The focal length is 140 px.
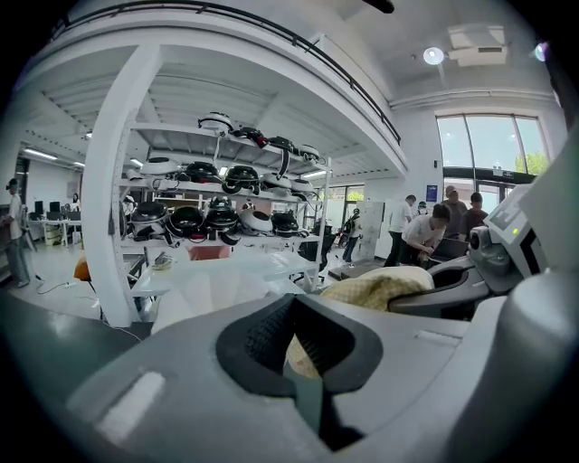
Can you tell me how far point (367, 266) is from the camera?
2985 mm

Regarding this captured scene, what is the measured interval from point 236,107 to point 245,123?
0.453 meters

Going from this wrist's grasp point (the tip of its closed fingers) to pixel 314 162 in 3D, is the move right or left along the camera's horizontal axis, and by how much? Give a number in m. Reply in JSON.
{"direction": "right", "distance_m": 0.222}

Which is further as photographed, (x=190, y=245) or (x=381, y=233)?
(x=381, y=233)

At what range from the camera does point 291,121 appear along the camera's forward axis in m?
1.949

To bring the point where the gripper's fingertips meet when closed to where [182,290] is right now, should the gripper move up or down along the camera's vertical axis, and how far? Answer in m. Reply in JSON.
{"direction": "down", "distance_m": 0.364}

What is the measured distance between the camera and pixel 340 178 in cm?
489.6

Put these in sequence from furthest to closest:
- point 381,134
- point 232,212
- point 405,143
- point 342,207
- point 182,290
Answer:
point 342,207, point 405,143, point 381,134, point 232,212, point 182,290

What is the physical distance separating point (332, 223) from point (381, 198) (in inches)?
79.76

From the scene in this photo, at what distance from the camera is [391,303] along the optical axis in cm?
12.1

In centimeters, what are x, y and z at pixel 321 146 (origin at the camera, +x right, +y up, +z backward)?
(67.2, 187.1, -274.5)

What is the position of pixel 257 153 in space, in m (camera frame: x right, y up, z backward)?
(-0.339, 0.762, -1.239)

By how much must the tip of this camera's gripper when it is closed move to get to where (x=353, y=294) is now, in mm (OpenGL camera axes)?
(62, -20, -30)

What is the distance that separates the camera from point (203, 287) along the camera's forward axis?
838 mm

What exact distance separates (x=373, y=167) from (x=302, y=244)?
130.02 inches

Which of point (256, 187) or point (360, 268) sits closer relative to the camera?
point (256, 187)

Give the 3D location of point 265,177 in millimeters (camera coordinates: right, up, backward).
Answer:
(-254, 510, -1282)

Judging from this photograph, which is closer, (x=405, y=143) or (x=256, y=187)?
(x=256, y=187)

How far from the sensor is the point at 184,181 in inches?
30.83

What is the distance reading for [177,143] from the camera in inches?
35.96

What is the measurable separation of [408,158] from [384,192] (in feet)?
3.933

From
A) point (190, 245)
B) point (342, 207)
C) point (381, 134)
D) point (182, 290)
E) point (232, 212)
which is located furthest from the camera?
point (342, 207)

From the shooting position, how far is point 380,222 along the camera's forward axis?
3499 mm

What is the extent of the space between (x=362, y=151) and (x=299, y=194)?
7.063 ft

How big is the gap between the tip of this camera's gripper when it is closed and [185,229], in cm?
111.9

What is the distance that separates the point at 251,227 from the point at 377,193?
4160 millimetres

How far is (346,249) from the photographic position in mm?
3892
